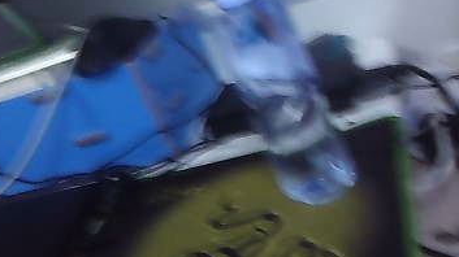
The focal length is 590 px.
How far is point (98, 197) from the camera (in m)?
0.57
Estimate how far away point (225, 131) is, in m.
0.60
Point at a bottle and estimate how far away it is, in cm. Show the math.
Position in the image: (280, 86)
Endpoints: (244, 98), (313, 63)
Size in the image = √((313 - 244)² + (98 - 63)²) = 77 px
True size ≈ 5.7 cm
Distance from the camera = focal length · true size / size in the image = 590 · 5.7 / 77 = 43.7 cm
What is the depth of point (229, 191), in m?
0.51
